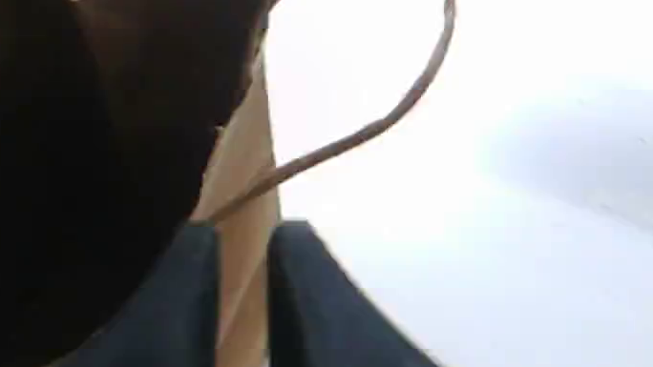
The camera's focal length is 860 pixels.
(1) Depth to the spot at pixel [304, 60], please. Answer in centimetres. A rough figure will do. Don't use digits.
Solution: Sixty-two centimetres
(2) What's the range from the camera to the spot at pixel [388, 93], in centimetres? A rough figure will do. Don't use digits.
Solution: Sixty centimetres
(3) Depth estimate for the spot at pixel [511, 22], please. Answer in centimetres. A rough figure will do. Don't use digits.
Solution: Sixty-four centimetres
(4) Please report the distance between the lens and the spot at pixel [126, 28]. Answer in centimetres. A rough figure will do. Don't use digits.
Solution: Thirty-five centimetres
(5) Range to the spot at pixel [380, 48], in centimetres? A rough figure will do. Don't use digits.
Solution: Sixty-two centimetres
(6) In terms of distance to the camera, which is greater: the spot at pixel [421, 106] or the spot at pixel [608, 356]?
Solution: The spot at pixel [421, 106]
